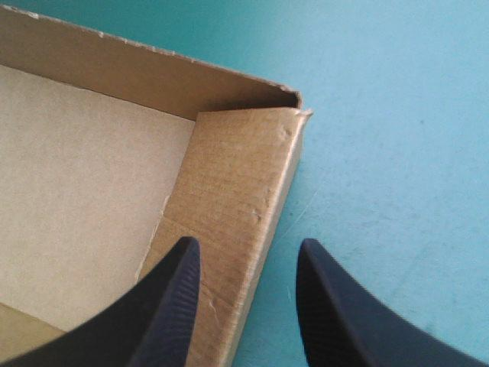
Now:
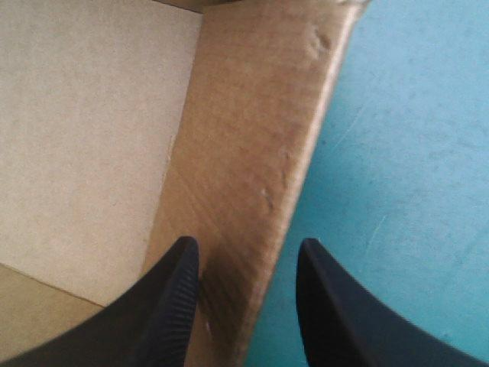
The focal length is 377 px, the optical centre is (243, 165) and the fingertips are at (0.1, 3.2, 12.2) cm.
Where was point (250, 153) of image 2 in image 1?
[243, 192]
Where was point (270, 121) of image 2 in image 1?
[256, 173]
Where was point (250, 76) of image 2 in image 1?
[241, 151]
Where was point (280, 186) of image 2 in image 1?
[264, 206]
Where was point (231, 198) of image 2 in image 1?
[228, 221]
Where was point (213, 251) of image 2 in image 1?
[214, 256]
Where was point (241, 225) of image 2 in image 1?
[237, 234]
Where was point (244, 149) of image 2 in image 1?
[238, 191]
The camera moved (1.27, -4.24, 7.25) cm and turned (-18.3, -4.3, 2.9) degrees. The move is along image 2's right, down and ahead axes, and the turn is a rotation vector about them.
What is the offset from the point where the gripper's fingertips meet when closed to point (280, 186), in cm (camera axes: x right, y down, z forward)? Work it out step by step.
Same point in image 1: (264, 206)
Lens distortion: small
Without the rotation = (264, 206) rotated by (18.3, 4.3, -2.9) degrees = (292, 82)
Parallax in y = 82 - 186 = -104 px
Pixels from centre = 82 - 165 = -83 px
Depth = (focal length * move down - pixels from centre * move ahead) / parallax = (377 * (-4.24) - (-83) * 7.25) / (-104) = (-1598.48 - (-601.75)) / (-104) = -996.73 / (-104) = 9.6 cm
Right of the camera = (x - centre x) * depth / focal length = (280 - 243) * 9.6 / 377 = 0.9 cm
Down from the camera = (y - centre y) * depth / focal length = (186 - 165) * 9.6 / 377 = 0.5 cm
From the fingertips = (right, down, depth) - fingertips = (0.9, 0.5, 9.6) - (0.1, 3.2, 12.2) = (0.8, -2.7, -2.6) cm
Would closing now pinch that exact spot? no
